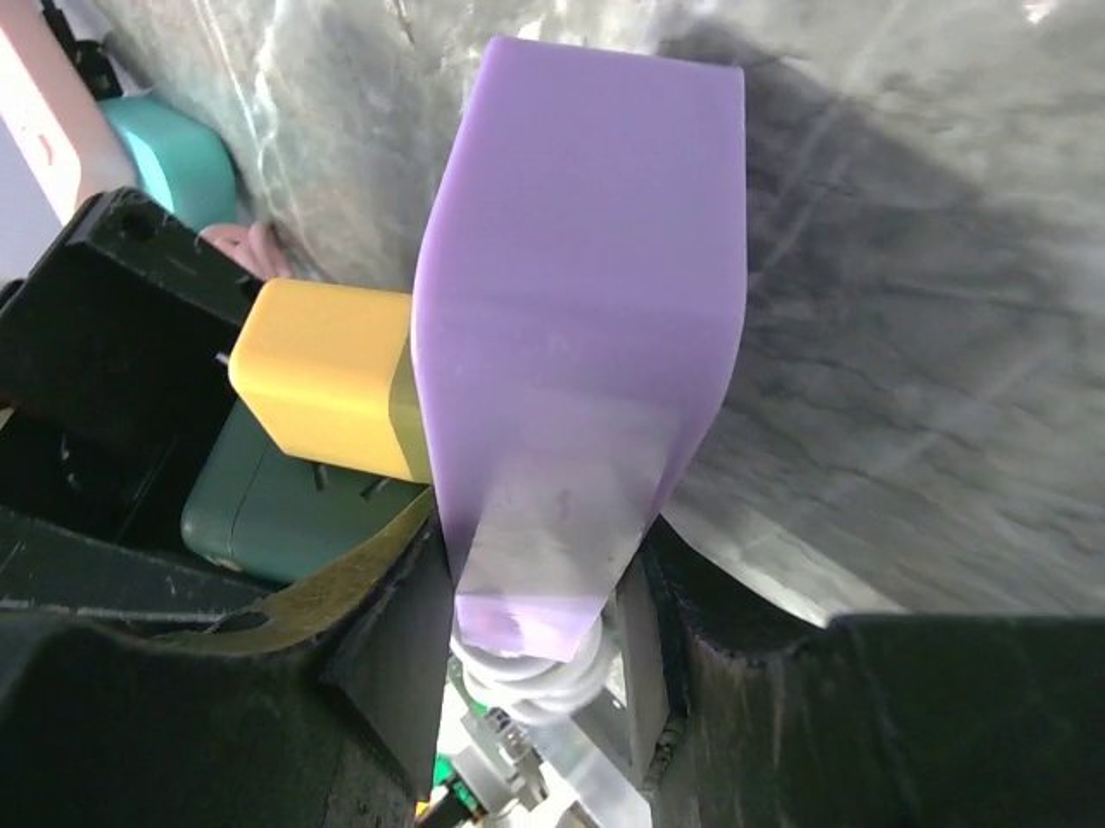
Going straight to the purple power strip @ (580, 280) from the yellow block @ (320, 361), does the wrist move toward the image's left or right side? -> Right.
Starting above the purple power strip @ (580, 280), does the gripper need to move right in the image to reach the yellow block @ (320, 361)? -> No.
